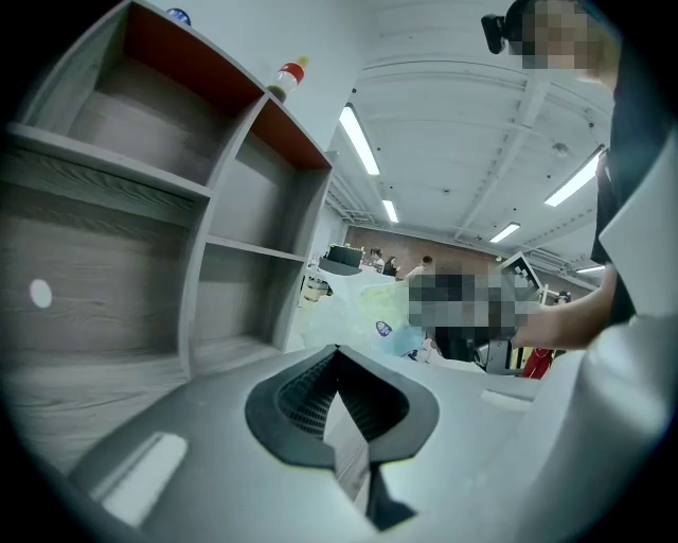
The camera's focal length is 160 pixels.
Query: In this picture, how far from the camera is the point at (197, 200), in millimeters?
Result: 213
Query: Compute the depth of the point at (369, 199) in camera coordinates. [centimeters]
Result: 401.3
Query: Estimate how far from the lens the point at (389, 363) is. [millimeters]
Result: 78
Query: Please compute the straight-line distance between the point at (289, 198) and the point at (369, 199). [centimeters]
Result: 400.0
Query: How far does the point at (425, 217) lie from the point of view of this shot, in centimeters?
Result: 392.8
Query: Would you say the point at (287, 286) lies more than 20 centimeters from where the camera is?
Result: Yes.
